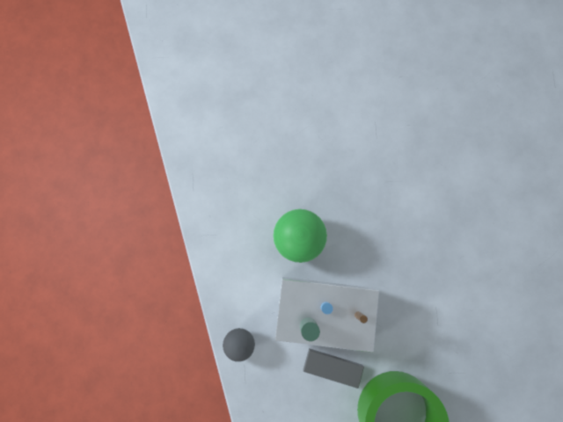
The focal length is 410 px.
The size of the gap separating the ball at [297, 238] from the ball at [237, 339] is 101mm.
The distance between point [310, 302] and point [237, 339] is 99mm.
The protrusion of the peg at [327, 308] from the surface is 12mm.
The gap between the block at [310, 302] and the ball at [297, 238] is 21mm.
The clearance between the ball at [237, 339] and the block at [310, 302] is 27mm.
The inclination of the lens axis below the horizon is 83°.
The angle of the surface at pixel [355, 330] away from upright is 90°.
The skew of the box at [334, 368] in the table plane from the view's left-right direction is 17°.
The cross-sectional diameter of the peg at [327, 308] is 13mm.
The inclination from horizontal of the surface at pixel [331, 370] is 0°.
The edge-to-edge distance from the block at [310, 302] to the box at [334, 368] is 15mm.
